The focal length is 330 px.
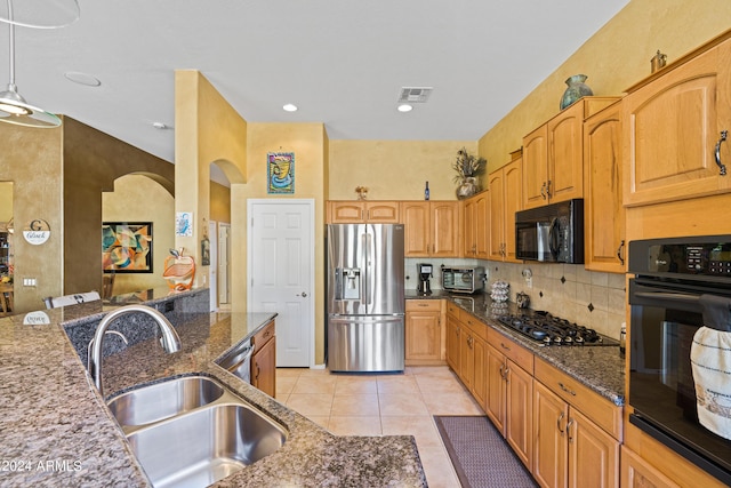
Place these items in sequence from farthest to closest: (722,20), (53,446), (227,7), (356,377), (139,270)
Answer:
(139,270)
(356,377)
(227,7)
(722,20)
(53,446)

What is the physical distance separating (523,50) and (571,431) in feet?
8.17

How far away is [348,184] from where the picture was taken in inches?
175

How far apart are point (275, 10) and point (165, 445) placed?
231cm

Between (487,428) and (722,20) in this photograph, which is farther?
(487,428)

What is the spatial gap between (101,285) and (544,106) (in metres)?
5.52

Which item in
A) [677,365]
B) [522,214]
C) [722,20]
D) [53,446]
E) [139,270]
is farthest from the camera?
[139,270]

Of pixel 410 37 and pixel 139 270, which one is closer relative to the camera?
pixel 410 37

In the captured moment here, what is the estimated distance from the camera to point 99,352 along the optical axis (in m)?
1.03

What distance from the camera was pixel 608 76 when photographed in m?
2.12

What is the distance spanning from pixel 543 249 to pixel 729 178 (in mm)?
1326

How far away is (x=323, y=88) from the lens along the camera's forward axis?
3010mm

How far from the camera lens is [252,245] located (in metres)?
3.97

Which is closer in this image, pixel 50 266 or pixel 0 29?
pixel 0 29

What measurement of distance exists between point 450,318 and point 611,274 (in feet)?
6.32

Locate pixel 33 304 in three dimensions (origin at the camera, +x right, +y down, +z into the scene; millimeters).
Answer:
(-3857, 704, 3799)

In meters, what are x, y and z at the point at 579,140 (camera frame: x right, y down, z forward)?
(1.25, -0.61, 1.90)

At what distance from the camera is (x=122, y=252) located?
6473 mm

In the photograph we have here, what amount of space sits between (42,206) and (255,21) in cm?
358

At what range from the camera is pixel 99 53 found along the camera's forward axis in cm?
246

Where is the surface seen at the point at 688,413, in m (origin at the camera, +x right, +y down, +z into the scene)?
(1.01, 0.53, 1.02)

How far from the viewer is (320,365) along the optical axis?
3928 mm

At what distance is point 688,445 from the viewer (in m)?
1.02
